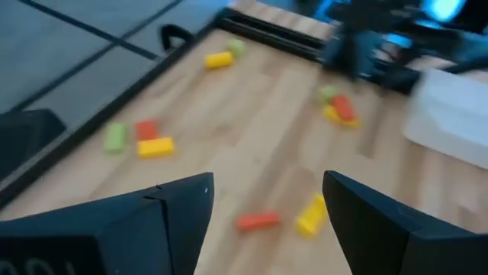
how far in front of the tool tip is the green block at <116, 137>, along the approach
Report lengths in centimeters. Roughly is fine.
33
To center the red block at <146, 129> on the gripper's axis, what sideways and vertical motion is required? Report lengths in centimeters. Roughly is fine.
left: 20, then down: 9
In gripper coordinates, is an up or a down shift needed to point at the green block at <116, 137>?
down
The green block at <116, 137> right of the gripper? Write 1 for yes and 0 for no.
0
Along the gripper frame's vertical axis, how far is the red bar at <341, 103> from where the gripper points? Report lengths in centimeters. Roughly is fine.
down: 5
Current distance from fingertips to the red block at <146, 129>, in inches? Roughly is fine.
16
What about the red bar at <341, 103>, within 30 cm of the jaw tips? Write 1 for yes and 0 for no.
0
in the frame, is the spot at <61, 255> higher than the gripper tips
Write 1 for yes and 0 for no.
0
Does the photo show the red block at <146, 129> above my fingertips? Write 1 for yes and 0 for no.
1
